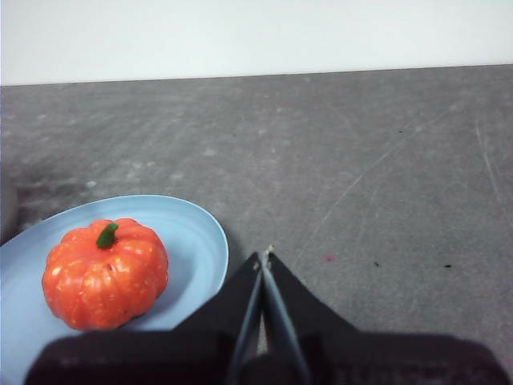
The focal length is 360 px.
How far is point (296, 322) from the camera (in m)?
0.082
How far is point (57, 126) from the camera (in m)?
0.594
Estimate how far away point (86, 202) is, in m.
0.398
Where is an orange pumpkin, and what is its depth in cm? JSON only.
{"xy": [106, 272], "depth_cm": 22.7}
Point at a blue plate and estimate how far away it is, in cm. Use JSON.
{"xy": [193, 237], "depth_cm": 32.4}
